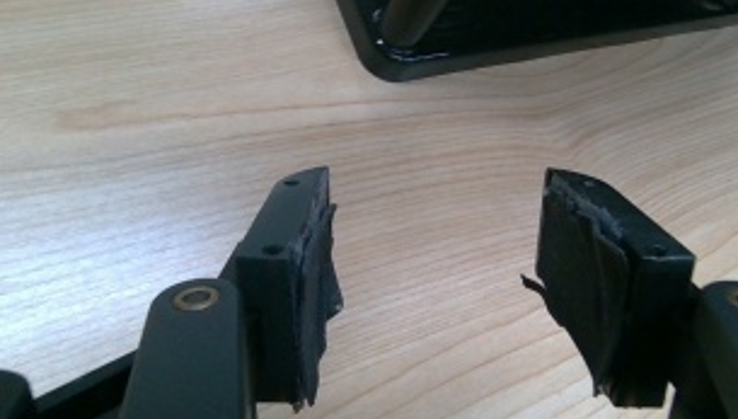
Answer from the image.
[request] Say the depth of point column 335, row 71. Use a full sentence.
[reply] Point column 335, row 71 has a depth from the camera of 18.1 cm.
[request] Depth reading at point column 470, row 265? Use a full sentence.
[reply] In camera coordinates, point column 470, row 265 has a depth of 17.4 cm.
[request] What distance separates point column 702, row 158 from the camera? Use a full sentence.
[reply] In this image, the depth of point column 702, row 158 is roughly 22.9 cm.
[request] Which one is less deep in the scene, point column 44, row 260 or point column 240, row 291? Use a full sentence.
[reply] Between point column 44, row 260 and point column 240, row 291, the one that comes first in depth is point column 240, row 291.
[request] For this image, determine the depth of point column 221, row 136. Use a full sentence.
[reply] From the viewpoint of this photo, point column 221, row 136 is 16.1 cm away.
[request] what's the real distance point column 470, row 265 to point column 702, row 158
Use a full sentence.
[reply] Going straight from point column 470, row 265 to point column 702, row 158 covers 13.4 cm.
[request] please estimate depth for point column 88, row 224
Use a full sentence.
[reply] From the viewpoint of this photo, point column 88, row 224 is 14.2 cm away.
